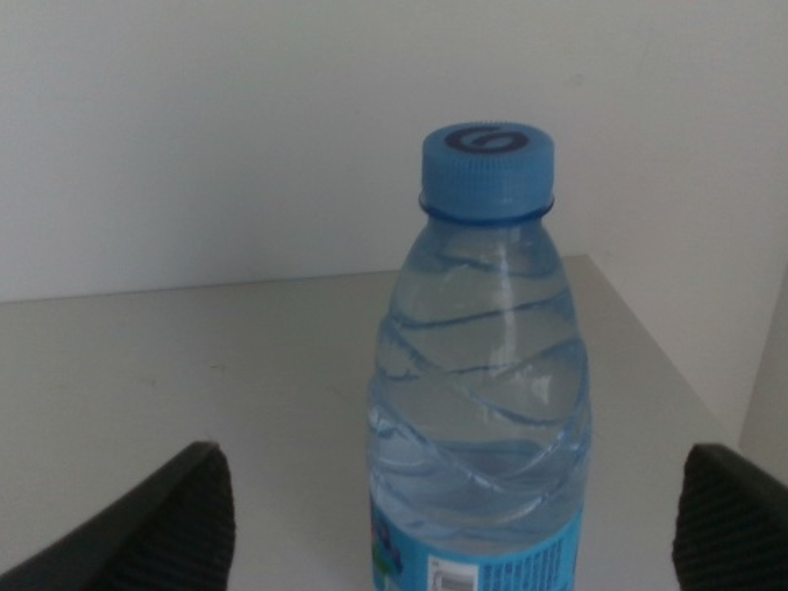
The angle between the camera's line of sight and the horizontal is 31 deg.
